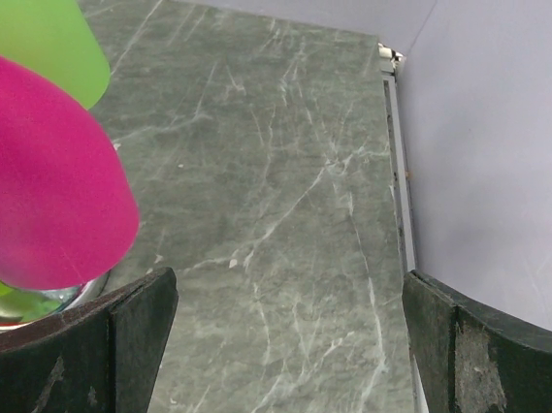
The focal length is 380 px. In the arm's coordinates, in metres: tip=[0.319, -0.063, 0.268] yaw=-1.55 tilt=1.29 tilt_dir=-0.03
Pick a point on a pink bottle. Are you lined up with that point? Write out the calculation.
Pink bottle: at (62, 217)
Spot straight below the gripper: (253, 344)
Error right in the image ≈ -0.101 m
Error up in the image ≈ 0.028 m
Image right, in the arm's axes = (cos(yaw), sin(yaw)) = (cos(-1.55), sin(-1.55)) = (0.021, -1.000)
Image up, in the arm's axes = (-sin(yaw), cos(yaw)) = (1.000, 0.021)
Move = error right × image right + error up × image up = -0.101 × (0.021, -1.000) + 0.028 × (1.000, 0.021) = (0.026, 0.102) m
New position = tip + move = (0.319, -0.063) + (0.026, 0.102) = (0.345, 0.039) m
Length of the move = √(0.026² + 0.102²) = 0.105 m
Lined up (within 0.02 m)? 0.105 ≥ 0.02, so no
